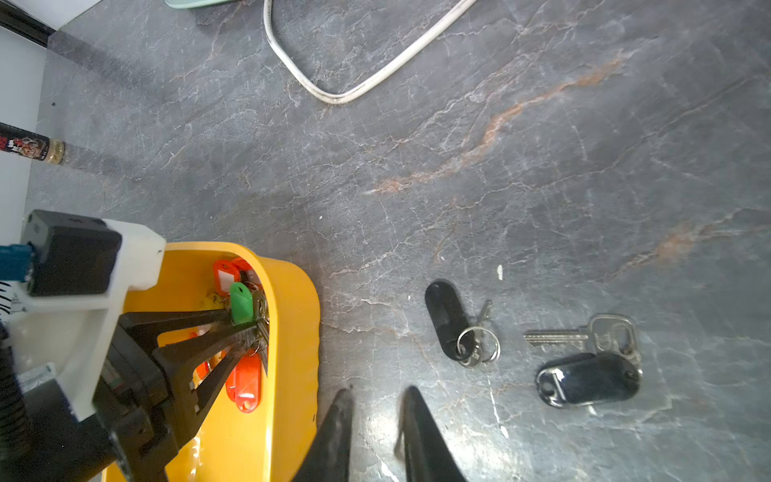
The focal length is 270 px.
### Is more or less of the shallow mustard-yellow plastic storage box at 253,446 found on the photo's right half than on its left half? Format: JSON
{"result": "less"}

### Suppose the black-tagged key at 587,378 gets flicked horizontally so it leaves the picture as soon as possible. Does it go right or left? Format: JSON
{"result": "right"}

